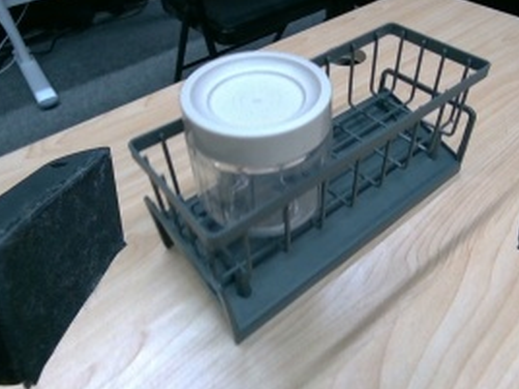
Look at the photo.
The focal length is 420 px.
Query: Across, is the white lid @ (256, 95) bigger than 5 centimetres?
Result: Yes
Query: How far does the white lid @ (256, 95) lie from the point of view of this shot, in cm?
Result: 22.3 centimetres
